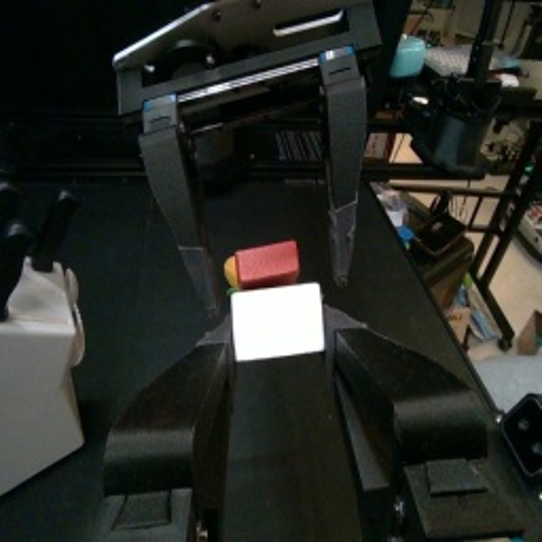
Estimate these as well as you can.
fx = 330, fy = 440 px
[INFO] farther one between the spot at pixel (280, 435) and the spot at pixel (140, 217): the spot at pixel (140, 217)
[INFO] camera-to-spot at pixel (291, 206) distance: 49.5 cm
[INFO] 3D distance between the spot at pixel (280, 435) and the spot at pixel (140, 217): 29.5 cm
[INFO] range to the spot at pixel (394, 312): 38.7 cm
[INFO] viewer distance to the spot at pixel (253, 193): 50.4 cm
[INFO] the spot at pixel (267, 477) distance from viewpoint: 27.2 cm
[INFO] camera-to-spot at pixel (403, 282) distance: 41.6 cm
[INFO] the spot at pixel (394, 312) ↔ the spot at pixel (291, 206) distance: 19.2 cm
